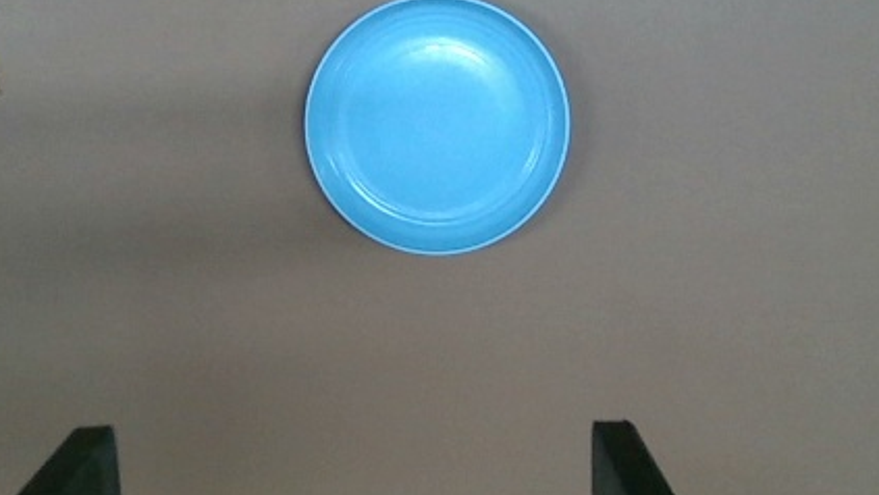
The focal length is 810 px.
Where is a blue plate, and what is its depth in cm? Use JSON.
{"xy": [435, 115], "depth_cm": 61.5}
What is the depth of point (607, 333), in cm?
65.1
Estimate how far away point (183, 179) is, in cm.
64.1
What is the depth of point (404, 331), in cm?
65.7
